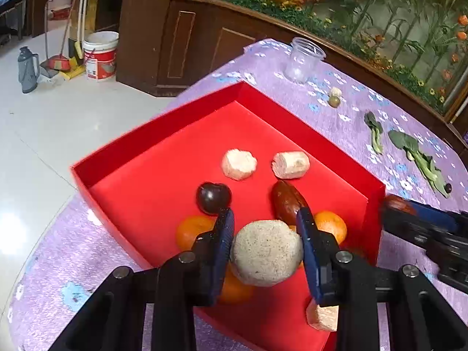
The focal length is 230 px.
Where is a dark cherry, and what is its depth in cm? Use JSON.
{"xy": [214, 196], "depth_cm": 16.9}
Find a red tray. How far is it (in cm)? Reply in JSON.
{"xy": [139, 183], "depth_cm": 16.7}
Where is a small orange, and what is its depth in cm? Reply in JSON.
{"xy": [328, 221], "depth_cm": 18.7}
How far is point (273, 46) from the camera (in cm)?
58.8
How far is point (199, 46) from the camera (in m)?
1.332
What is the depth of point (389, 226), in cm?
14.2
